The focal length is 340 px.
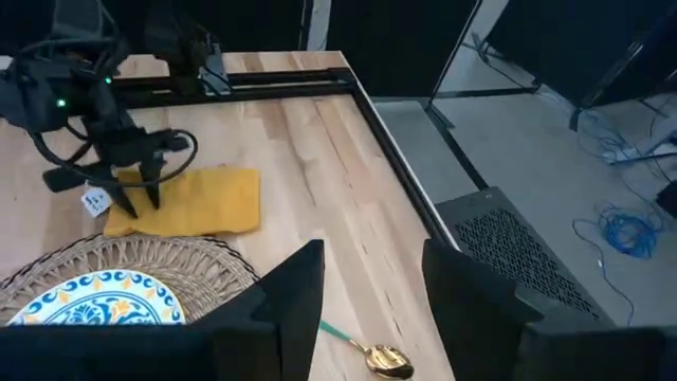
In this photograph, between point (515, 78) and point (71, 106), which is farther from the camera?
point (515, 78)

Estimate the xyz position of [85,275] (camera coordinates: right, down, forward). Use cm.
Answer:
(-33.2, 10.8, 44.1)

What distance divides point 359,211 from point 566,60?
255.7 cm

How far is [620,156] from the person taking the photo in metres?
2.19

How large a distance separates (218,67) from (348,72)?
0.31 m

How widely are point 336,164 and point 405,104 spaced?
1.55 m

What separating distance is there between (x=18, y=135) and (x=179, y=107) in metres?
0.26

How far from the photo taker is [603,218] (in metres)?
1.80

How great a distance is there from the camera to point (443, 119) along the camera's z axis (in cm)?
208.5

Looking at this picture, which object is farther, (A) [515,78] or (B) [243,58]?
(A) [515,78]

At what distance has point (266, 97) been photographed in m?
0.76

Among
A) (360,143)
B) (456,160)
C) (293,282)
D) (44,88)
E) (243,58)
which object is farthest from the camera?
(456,160)

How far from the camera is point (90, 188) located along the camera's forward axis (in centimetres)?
54.4

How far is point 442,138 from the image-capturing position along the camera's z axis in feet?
6.44

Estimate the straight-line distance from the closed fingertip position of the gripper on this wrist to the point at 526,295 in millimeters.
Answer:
49

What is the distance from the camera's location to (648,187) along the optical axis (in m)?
2.06

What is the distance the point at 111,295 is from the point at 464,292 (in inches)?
19.58

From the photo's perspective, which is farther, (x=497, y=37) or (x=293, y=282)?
(x=497, y=37)

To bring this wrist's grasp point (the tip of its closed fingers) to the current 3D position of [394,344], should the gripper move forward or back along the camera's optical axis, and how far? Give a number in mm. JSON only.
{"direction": "forward", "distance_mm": 380}

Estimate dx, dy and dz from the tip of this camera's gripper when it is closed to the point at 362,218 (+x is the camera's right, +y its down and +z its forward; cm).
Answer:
(2.8, 2.7, 50.5)

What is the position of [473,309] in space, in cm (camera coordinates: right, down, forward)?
(2.9, 2.5, 7.3)

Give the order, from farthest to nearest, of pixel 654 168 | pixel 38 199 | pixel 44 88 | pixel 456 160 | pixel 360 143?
pixel 654 168 → pixel 456 160 → pixel 360 143 → pixel 38 199 → pixel 44 88

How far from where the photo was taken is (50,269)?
454mm

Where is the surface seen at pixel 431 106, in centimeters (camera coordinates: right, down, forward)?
(56.3, -53.9, 213.8)

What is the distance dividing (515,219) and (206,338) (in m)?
0.97

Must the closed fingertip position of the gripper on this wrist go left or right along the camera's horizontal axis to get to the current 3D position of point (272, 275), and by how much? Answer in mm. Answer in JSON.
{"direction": "left", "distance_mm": 26}

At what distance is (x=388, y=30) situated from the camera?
66.02 inches
